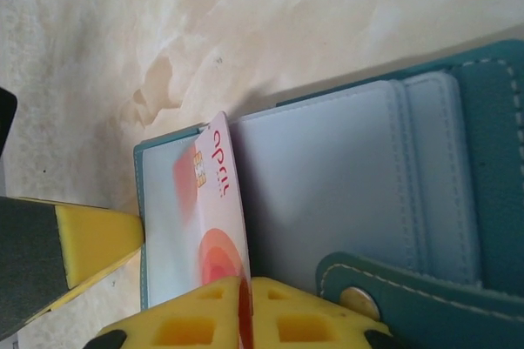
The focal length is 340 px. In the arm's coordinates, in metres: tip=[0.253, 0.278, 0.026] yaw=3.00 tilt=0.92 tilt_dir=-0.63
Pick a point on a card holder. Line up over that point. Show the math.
Card holder: at (332, 178)
Spot straight below the gripper: (290, 277)
Error right in the picture ≈ 0.022 m
Error up in the picture ≈ 0.032 m
Picture right, in the arm's axes = (cos(yaw), sin(yaw)) = (cos(3.00), sin(3.00)) = (-0.990, 0.141)
Picture up, in the arm's axes = (-sin(yaw), cos(yaw)) = (-0.141, -0.990)
Move = error right × picture right + error up × picture up = 0.022 × (-0.990, 0.141) + 0.032 × (-0.141, -0.990) = (-0.026, -0.029) m
Goal = tip + move = (0.253, 0.278) + (-0.026, -0.029) = (0.227, 0.249) m
Distance to move = √((-0.026)² + (-0.029)²) = 0.039 m
Lined up to begin with (within 0.02 m)? 0.039 ≥ 0.02, so no
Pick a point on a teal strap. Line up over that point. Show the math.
Teal strap: at (419, 300)
Spot straight below the gripper: (290, 277)
Error right in the picture ≈ 0.045 m
Error up in the picture ≈ 0.012 m, after correcting for the viewing angle (in raw pixels, the point is below the landing spot)
Picture right, in the arm's axes = (cos(yaw), sin(yaw)) = (cos(3.00), sin(3.00)) = (-0.990, 0.141)
Picture up, in the arm's axes = (-sin(yaw), cos(yaw)) = (-0.141, -0.990)
Move = error right × picture right + error up × picture up = 0.045 × (-0.990, 0.141) + 0.012 × (-0.141, -0.990) = (-0.046, -0.006) m
Goal = tip + move = (0.253, 0.278) + (-0.046, -0.006) = (0.207, 0.272) m
Distance to move = √((-0.046)² + (-0.006)²) = 0.046 m
Lined up to begin with (within 0.02 m)? 0.046 ≥ 0.02, so no
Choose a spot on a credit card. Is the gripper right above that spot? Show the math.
Credit card: at (219, 204)
Spot straight below the gripper: (290, 277)
Error right in the picture ≈ -0.017 m
Error up in the picture ≈ 0.022 m
Picture right, in the arm's axes = (cos(yaw), sin(yaw)) = (cos(3.00), sin(3.00)) = (-0.990, 0.141)
Picture up, in the arm's axes = (-sin(yaw), cos(yaw)) = (-0.141, -0.990)
Move = error right × picture right + error up × picture up = -0.017 × (-0.990, 0.141) + 0.022 × (-0.141, -0.990) = (0.014, -0.024) m
Goal = tip + move = (0.253, 0.278) + (0.014, -0.024) = (0.267, 0.254) m
Distance to move = √(0.014² + (-0.024)²) = 0.028 m
Lined up (within 0.02 m)? 0.028 ≥ 0.02, so no
